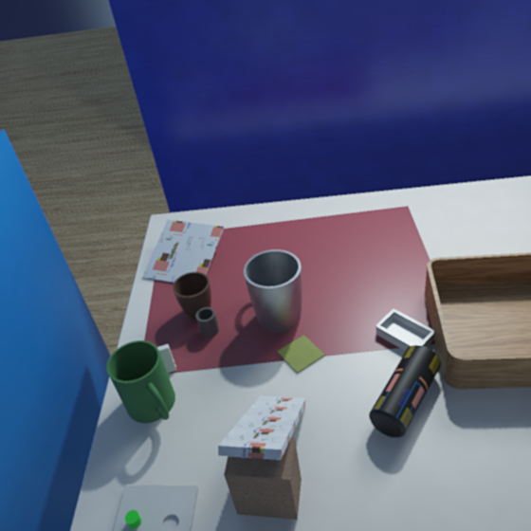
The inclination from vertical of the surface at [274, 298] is 2°.
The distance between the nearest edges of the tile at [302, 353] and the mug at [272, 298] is 2.5 cm.
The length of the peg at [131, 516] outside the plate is 1.4 cm.
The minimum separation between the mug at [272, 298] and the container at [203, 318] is 6.3 cm.
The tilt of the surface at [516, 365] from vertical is 0°.
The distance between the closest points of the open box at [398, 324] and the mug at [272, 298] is 12.5 cm.
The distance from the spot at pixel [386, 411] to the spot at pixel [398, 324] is 20.6 cm.
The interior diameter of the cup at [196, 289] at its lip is 5.7 cm.
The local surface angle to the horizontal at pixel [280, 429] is 42°.
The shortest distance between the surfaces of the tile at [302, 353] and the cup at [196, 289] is 14.9 cm.
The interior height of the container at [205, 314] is 3.5 cm.
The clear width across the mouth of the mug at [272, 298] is 8.4 cm.
